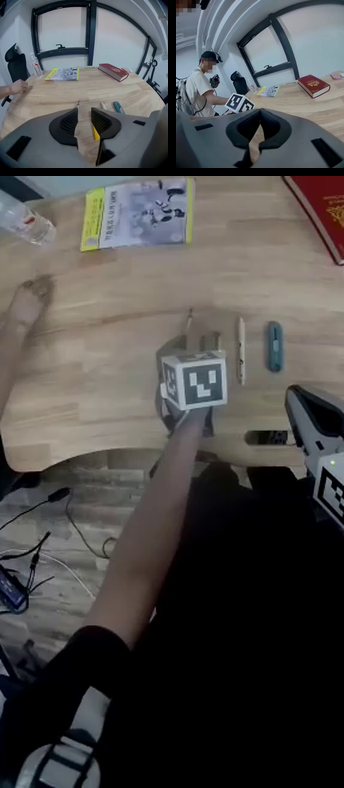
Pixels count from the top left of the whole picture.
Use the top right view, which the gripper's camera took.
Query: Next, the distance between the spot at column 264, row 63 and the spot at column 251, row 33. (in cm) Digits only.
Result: 65.7
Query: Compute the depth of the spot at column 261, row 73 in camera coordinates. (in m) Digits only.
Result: 1.185
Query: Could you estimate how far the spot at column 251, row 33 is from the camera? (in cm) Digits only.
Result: 78.7
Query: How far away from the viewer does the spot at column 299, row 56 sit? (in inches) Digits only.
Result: 25.5
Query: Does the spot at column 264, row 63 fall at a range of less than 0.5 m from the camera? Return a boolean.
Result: false
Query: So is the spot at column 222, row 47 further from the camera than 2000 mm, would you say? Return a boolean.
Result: false
